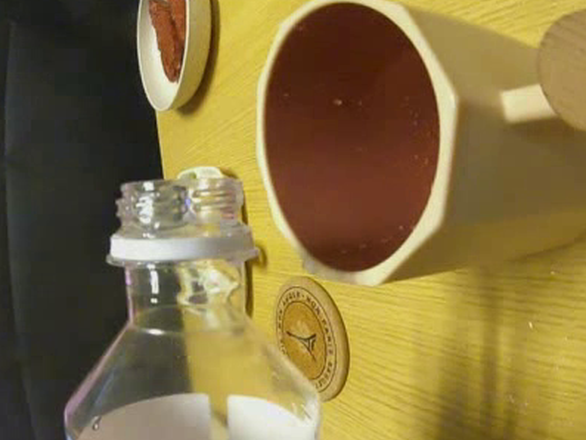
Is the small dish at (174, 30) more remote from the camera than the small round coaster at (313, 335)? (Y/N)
Y
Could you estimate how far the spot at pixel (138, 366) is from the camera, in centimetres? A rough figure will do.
About 9 cm
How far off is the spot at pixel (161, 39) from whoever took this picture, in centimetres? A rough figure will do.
About 57 cm
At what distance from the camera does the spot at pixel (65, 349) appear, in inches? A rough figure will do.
About 24 in
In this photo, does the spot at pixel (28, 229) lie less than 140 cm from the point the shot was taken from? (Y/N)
Y
